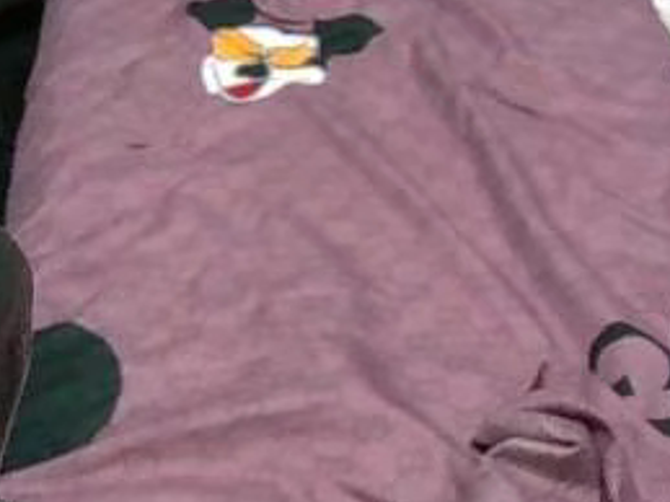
the spot at pixel [588, 159] camera depth: 58.8 cm.
the spot at pixel [417, 482] camera depth: 43.4 cm.
the spot at pixel [614, 14] camera depth: 69.9 cm.
the spot at pixel [578, 146] camera depth: 59.7 cm.
the spot at pixel [109, 221] camera depth: 59.1 cm.
the spot at pixel [531, 487] camera depth: 37.5 cm.
lens-to-spot at pixel [71, 27] distance: 75.0 cm.
